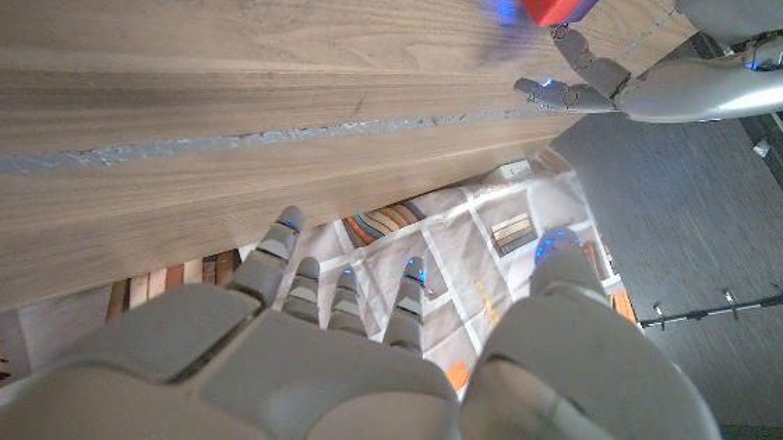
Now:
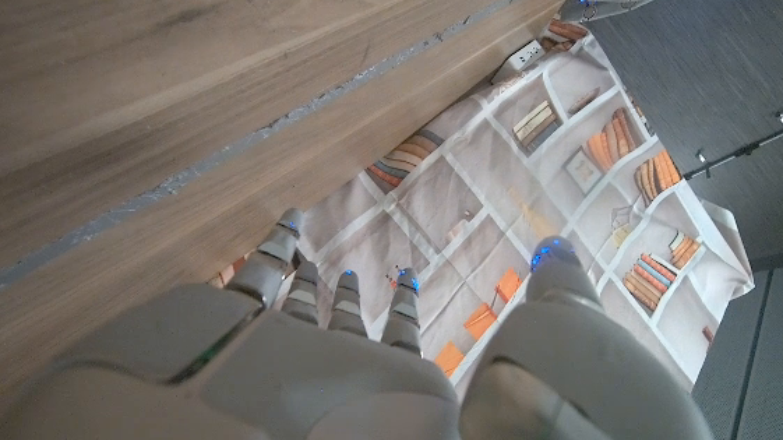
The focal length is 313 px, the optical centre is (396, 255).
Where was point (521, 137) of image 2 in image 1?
[497, 238]
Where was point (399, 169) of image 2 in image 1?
[376, 230]
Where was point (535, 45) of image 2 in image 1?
[525, 164]
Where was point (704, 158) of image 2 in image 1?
[660, 311]
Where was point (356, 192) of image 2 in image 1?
[326, 237]
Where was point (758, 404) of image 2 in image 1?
out of view
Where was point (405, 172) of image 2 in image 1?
[380, 234]
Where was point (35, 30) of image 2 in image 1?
out of view
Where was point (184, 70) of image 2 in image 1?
[150, 43]
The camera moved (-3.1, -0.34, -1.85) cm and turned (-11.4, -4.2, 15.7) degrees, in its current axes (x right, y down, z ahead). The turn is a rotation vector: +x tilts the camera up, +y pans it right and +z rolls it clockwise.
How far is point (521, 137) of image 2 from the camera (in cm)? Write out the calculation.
Match in image 1: (497, 238)
Lens distortion: small, but non-square pixels can throw off triangulation
Estimated depth ≈ 72.0 cm
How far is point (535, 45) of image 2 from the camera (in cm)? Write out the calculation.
Match in image 1: (525, 164)
Lens distortion: small, but non-square pixels can throw off triangulation
Estimated depth ≈ 77.8 cm
